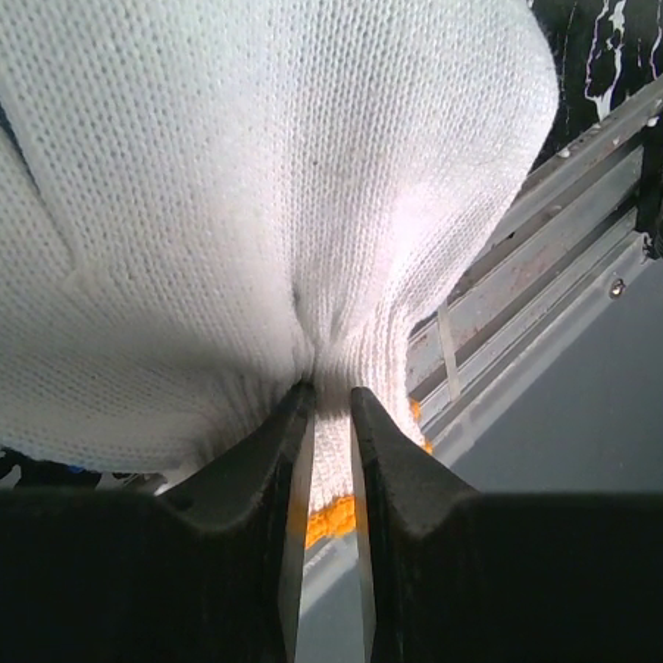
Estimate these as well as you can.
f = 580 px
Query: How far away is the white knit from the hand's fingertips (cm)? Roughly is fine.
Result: 7
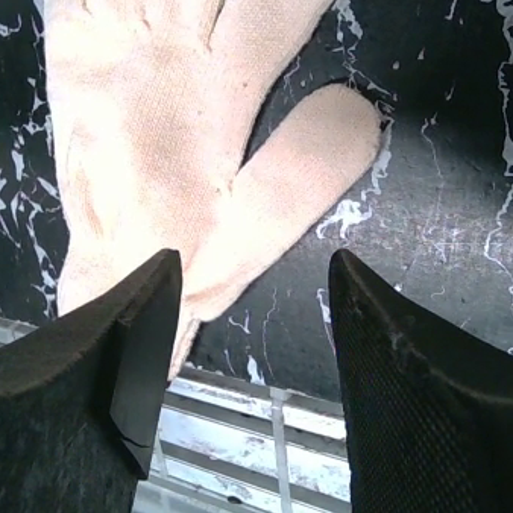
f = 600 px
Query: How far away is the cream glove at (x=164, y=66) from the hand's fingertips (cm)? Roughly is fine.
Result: 9
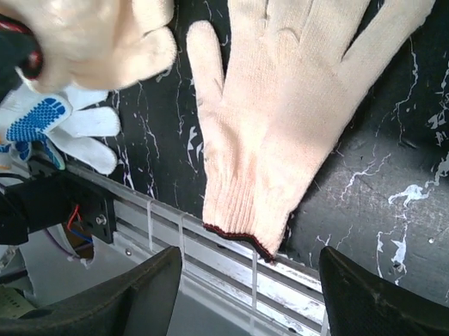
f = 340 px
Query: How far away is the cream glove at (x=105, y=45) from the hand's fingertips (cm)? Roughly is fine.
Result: 21
